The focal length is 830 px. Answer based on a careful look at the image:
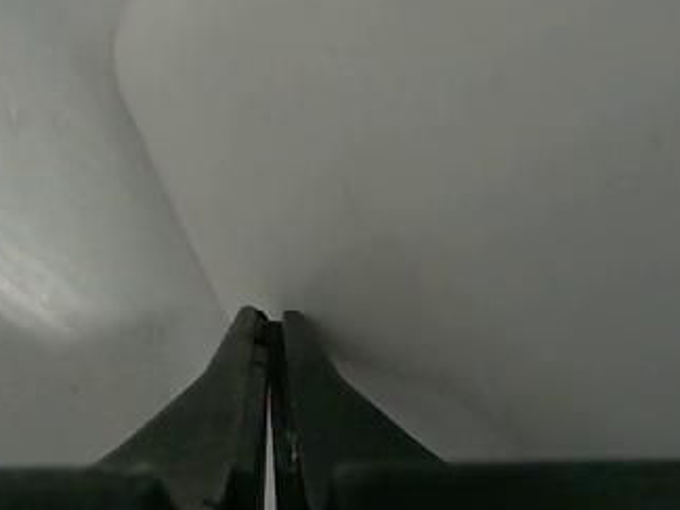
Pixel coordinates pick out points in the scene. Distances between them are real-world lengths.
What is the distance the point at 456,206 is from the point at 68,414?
8.2 cm

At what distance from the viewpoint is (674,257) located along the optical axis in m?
0.104

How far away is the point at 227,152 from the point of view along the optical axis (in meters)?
0.147

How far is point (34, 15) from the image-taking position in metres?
0.151

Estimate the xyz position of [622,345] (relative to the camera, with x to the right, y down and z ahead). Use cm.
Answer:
(3.7, 1.2, 11.2)

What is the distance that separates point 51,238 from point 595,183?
3.81 inches

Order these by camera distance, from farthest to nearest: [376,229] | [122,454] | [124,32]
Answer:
[124,32] > [376,229] > [122,454]

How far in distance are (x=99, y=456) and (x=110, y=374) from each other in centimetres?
1.5

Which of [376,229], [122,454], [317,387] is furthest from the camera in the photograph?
[376,229]

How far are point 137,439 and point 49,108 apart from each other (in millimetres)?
86

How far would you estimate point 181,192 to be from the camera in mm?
161

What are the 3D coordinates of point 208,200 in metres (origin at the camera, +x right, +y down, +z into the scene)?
(-0.025, -0.010, 0.156)

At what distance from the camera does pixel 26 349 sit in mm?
147

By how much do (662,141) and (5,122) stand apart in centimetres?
11.1

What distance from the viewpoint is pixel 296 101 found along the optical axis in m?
0.133

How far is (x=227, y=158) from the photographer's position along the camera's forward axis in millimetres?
148

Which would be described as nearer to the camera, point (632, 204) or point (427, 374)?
point (632, 204)

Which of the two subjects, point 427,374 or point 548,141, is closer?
point 548,141

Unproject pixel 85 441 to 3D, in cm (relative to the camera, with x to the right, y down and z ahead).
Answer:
(-4.7, 3.5, 15.2)

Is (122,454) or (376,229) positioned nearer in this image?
(122,454)

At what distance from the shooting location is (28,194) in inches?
5.86

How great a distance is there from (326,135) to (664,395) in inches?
2.41

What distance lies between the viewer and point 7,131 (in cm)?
14.7
